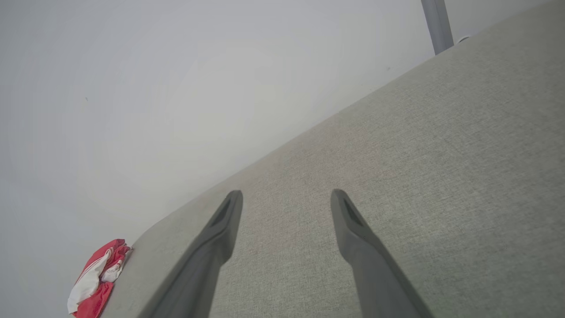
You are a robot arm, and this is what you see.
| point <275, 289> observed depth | 22 cm. |
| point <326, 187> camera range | 27 cm. |
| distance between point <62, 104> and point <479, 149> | 86 cm. |
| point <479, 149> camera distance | 19 cm. |
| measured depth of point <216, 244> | 8 cm. |
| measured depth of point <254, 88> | 55 cm. |
